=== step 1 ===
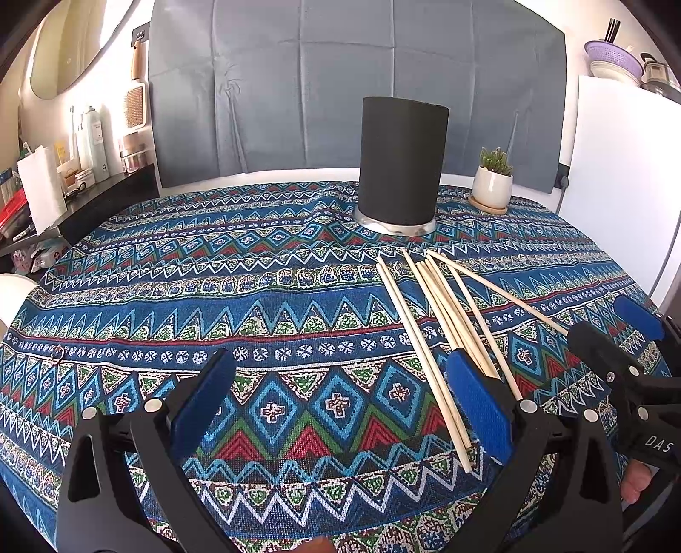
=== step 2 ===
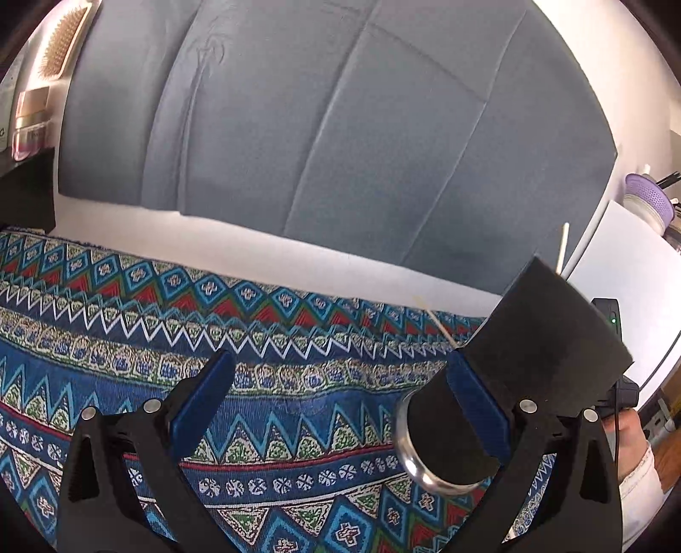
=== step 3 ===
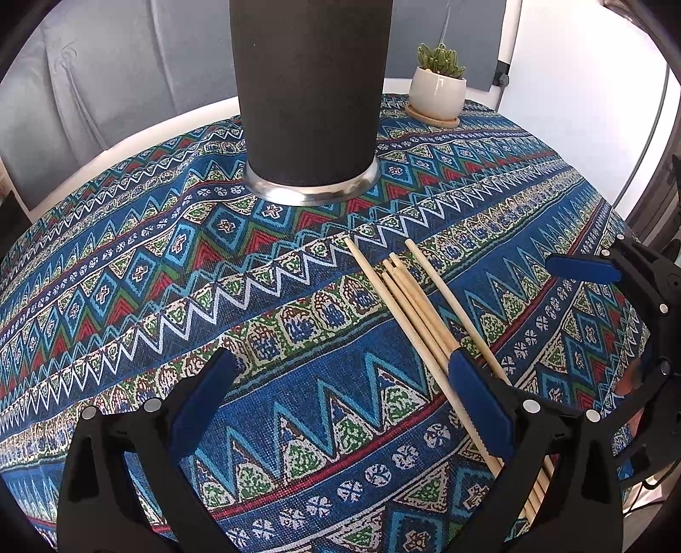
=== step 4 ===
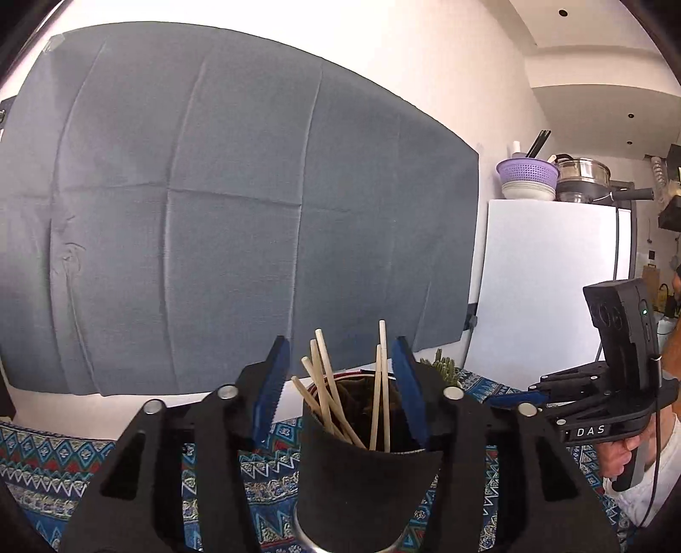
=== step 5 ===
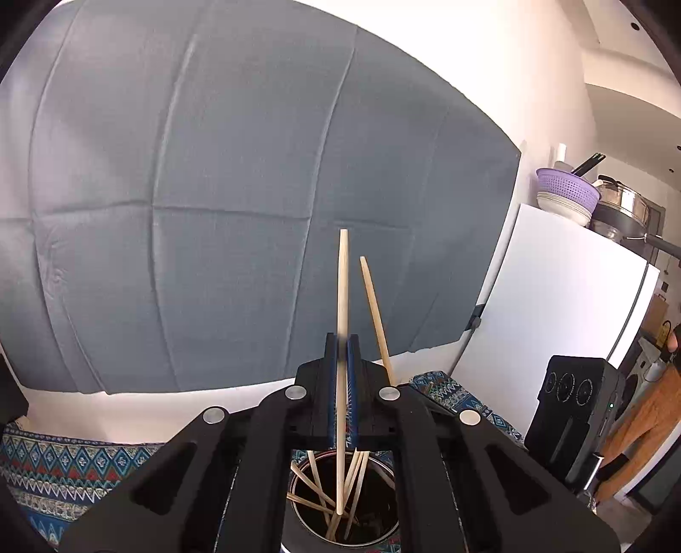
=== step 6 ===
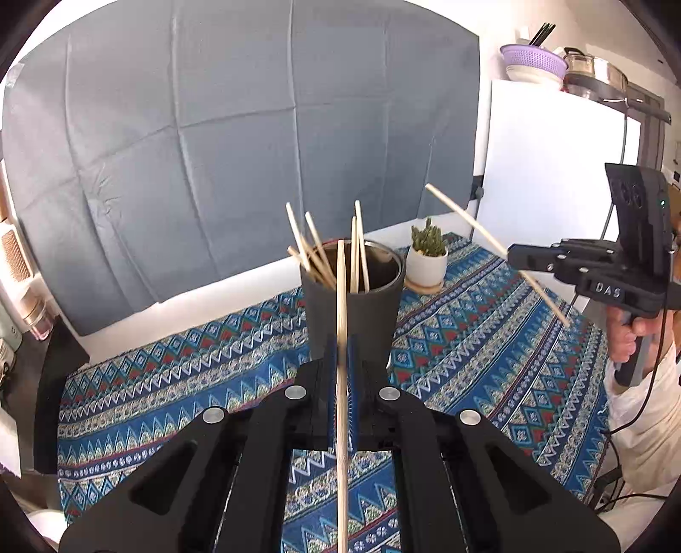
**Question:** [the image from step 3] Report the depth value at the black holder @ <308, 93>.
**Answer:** roughly 0.122 m

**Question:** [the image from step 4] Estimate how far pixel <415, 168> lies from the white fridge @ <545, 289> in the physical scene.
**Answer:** roughly 0.528 m

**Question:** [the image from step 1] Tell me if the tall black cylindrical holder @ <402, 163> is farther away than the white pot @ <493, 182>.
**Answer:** no

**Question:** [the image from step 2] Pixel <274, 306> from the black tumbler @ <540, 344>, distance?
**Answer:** roughly 0.213 m

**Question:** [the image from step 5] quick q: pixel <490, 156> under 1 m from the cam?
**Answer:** yes

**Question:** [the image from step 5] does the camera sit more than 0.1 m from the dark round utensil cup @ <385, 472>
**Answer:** yes

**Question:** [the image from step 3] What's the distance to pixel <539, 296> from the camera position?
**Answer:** roughly 0.142 m

